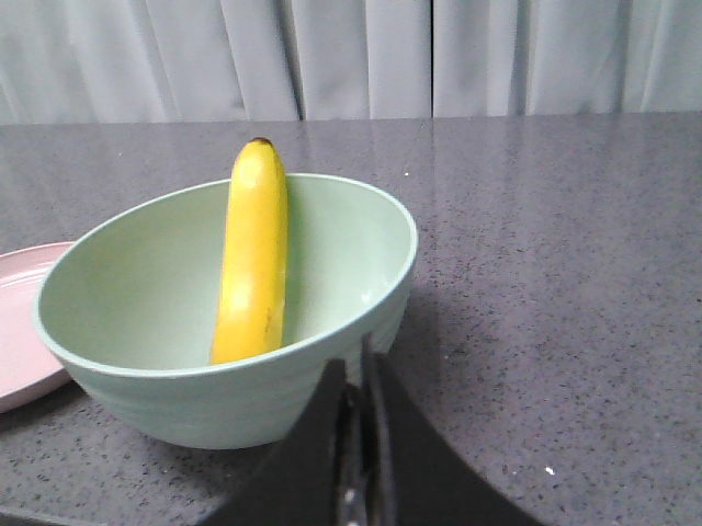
Pixel (125,409) nearer to the lens than the banana @ (253,258)?
1. Yes
2. No
1.
What's nearer the camera in this picture, pixel (655,182) or pixel (643,89)?
1. pixel (643,89)
2. pixel (655,182)
2.
Is distance camera to pixel (697,205) smaller than 23 cm?
1. No
2. Yes
1.
What's the depth to pixel (236,510)?
1. 3.1 cm
2. 6.4 cm
2.
Give me the direct distance from pixel (643,89) to the banana @ (253,258).
1. 16.5 cm
2. 59.9 cm
3. 31.5 cm
4. 8.7 cm
2.
How far off is pixel (125,409) from pixel (180,185)?
1. 44.5 cm
2. 66.3 cm
1.
From where this photo was taken, how far away is pixel (93,302)?
1. 19.1 cm
2. 31.6 cm
2.
